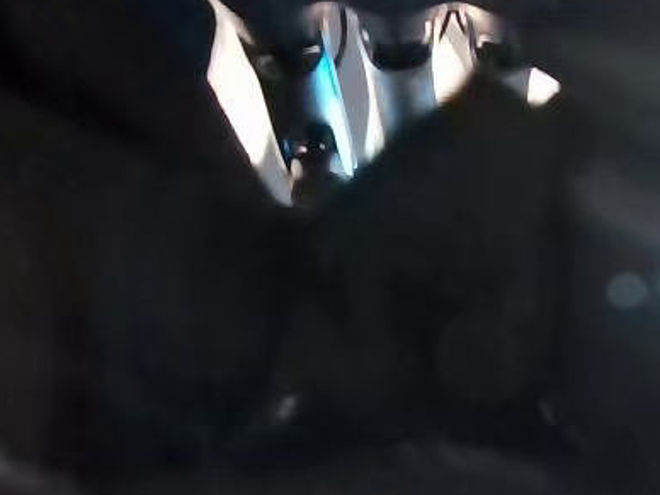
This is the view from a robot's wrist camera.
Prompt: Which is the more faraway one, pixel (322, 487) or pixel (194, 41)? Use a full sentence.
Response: Between pixel (322, 487) and pixel (194, 41), the one lying at greater depth is pixel (194, 41).

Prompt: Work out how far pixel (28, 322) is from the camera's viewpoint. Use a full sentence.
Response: From the viewpoint of this photo, pixel (28, 322) is 8.4 centimeters away.

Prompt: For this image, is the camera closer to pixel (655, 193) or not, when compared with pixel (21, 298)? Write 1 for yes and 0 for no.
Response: 1

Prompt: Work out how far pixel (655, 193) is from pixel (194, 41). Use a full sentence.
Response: The vector from pixel (655, 193) to pixel (194, 41) has a length of 7.5 centimeters.

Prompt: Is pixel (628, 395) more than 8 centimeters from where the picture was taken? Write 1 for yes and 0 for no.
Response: 0

